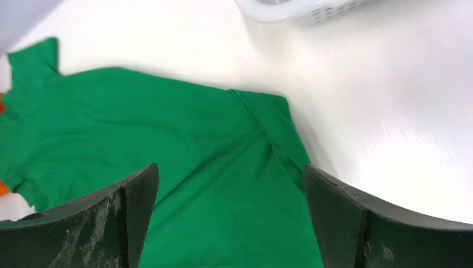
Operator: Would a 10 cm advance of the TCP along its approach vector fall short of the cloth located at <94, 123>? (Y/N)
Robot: Y
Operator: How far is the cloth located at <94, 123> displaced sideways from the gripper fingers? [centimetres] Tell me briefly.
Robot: Something like 23.7 cm left.
